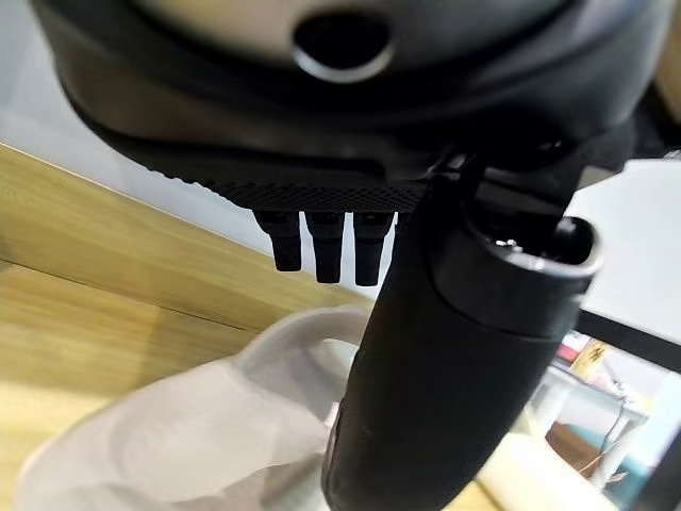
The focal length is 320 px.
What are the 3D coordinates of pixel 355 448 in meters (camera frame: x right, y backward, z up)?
(0.000, -0.084, -0.047)

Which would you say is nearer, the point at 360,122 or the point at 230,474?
the point at 360,122

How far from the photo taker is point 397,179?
63mm

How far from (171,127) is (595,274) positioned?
0.253 ft

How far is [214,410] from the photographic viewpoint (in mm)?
163

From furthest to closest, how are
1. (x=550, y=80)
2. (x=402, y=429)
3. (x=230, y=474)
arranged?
(x=230, y=474) → (x=402, y=429) → (x=550, y=80)

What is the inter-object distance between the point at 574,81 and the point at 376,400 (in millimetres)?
70

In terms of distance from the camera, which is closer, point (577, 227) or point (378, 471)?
point (577, 227)

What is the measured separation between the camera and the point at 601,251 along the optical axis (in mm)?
58

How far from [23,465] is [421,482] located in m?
0.128

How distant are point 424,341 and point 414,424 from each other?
0.072 ft

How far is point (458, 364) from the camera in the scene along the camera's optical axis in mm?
64

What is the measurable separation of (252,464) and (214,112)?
0.146 meters

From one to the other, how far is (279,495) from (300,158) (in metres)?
0.139

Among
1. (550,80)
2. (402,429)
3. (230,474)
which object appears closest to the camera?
(550,80)

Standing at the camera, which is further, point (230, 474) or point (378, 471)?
point (230, 474)

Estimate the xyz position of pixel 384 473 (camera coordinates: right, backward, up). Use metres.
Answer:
(0.007, -0.082, -0.052)

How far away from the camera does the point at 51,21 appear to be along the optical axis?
0.041 metres

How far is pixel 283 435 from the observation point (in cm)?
17.2

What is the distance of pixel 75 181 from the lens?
9.52 inches

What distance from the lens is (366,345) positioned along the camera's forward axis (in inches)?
2.99

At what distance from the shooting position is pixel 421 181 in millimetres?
65

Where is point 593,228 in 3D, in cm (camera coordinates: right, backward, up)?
(4.5, -6.1, 0.8)
